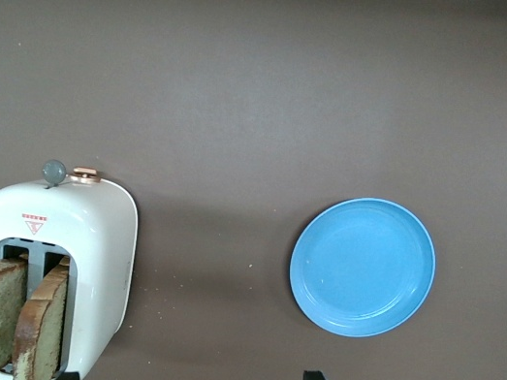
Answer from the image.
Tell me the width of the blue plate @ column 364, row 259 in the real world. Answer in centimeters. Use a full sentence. The span of the blue plate @ column 364, row 259 from edge to edge is 19.7 cm.
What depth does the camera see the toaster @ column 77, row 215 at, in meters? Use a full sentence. The z-distance from the camera to the toaster @ column 77, row 215 is 0.360 m.
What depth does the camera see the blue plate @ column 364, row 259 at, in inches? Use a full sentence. From where the picture was taken, the blue plate @ column 364, row 259 is about 20.8 in away.
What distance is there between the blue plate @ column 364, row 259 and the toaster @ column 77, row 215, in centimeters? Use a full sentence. The actual distance between the blue plate @ column 364, row 259 and the toaster @ column 77, row 215 is close to 38.4 cm.
